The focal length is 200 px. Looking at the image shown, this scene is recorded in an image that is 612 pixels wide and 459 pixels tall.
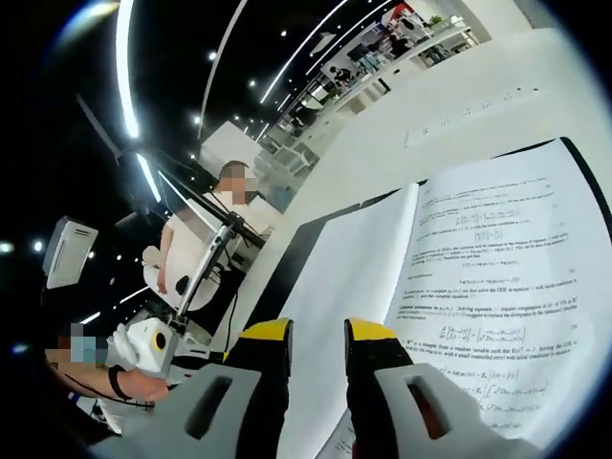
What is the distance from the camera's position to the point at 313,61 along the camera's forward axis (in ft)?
12.28

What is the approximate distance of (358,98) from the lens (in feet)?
7.74

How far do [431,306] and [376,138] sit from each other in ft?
1.43

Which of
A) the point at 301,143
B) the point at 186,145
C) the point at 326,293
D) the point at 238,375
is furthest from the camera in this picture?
the point at 186,145

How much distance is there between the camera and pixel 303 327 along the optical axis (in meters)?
0.22

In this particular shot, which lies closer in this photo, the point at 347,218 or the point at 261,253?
the point at 347,218

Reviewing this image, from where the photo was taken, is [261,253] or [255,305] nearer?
[255,305]

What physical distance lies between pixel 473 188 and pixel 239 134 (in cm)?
502.9

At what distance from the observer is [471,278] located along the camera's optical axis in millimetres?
101

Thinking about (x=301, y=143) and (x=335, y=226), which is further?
(x=301, y=143)

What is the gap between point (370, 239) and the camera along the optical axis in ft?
0.73

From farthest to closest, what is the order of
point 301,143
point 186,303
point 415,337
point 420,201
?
point 301,143 → point 186,303 → point 420,201 → point 415,337

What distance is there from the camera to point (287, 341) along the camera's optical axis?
0.08 metres

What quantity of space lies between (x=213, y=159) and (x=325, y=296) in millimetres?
4655

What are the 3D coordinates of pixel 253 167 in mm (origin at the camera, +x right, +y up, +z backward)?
(-1281, 1420, -4053)

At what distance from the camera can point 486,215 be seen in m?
0.11

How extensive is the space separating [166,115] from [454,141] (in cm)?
394.3

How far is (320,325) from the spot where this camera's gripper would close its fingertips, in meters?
0.08

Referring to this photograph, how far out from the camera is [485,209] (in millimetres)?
116

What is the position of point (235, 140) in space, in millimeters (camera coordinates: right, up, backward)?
(-1810, 2183, -4097)

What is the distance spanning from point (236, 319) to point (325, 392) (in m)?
0.33

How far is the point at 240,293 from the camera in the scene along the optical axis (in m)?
0.50

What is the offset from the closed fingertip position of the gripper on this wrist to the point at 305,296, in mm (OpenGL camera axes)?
(-15, -21, -133)

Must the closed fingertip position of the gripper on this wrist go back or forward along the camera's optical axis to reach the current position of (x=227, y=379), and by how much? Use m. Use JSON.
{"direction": "back", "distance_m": 0.075}

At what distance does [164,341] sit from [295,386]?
0.585ft

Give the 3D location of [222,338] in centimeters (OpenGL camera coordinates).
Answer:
(-21.7, -25.0, -39.9)

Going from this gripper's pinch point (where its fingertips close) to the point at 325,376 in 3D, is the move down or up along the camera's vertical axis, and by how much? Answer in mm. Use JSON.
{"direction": "down", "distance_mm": 62}
